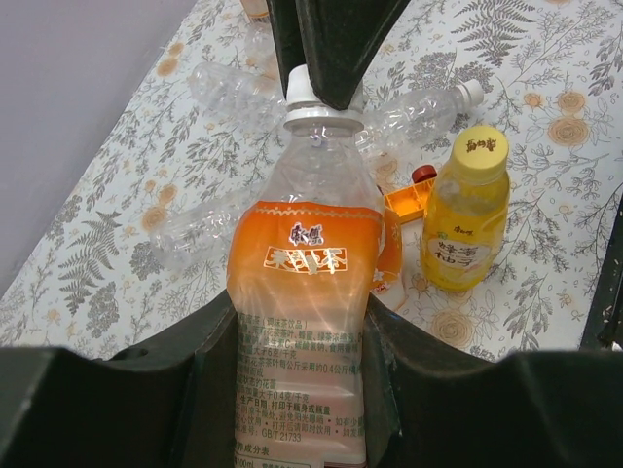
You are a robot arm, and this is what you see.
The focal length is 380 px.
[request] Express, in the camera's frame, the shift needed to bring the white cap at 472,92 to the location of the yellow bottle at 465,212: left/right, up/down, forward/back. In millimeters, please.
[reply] left by 84, then down by 146, then back by 178
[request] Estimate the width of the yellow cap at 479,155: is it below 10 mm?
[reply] No.
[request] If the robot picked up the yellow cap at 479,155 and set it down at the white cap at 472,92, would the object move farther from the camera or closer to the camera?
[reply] farther
